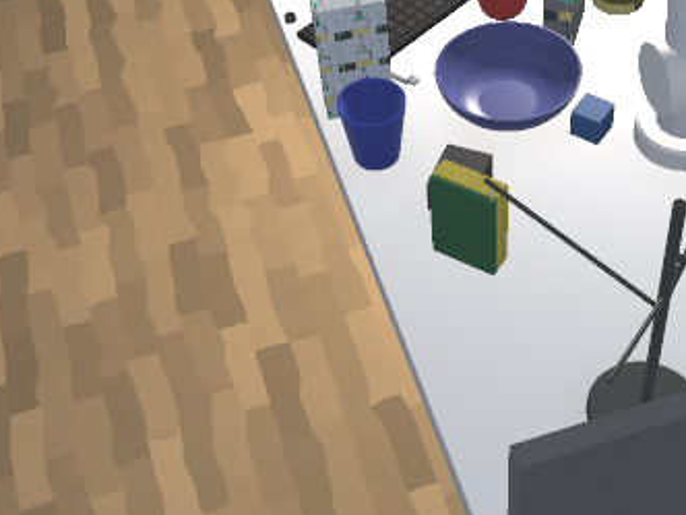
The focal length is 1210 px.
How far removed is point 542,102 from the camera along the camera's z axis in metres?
1.556

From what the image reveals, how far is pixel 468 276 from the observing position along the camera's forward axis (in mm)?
1398

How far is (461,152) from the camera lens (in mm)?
1457

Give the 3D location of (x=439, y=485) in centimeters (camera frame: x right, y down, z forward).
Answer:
(15.5, 36.3, 195.8)

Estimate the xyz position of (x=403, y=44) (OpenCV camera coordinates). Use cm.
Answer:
(8.4, -29.0, 164.4)

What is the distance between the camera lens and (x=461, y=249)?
122.7 cm

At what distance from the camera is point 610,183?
1466 mm

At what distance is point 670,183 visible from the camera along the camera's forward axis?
4.781 feet

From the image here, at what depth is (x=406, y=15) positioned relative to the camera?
5.480ft

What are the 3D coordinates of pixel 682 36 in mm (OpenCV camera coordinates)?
(383, -249, 1345)

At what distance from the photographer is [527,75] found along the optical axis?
1588mm

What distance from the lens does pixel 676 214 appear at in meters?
1.008
